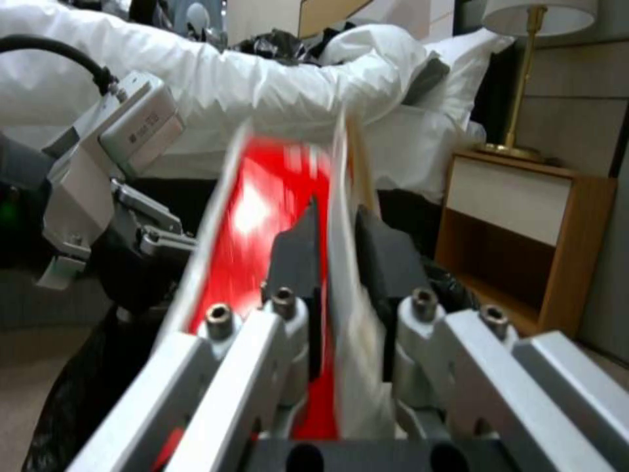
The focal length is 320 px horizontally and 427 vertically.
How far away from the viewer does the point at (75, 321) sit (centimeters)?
Around 77.5 centimeters.
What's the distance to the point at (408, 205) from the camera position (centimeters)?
The point at (408, 205) sits about 112.3 centimeters away.
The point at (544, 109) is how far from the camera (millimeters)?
1122 millimeters or so.
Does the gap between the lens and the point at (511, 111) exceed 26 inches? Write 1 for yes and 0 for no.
1
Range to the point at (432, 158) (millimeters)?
I'd say 1070 millimeters.
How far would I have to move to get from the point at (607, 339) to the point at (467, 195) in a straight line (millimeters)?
Estimated: 563 millimeters.
